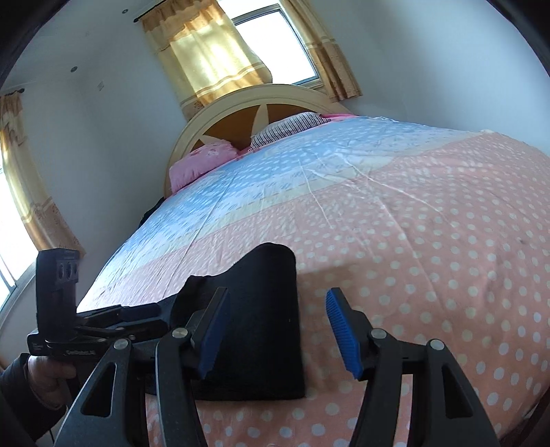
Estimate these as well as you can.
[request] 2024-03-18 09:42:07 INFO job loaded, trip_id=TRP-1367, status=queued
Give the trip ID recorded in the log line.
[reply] TRP-1367
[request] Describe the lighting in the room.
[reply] daylight from bright windows
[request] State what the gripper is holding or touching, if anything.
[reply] a black cloth item
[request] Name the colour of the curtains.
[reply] pale yellow and tan
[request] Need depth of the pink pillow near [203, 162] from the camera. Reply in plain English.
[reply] The camera is separated from the pink pillow near [203, 162] by 4.6 feet.
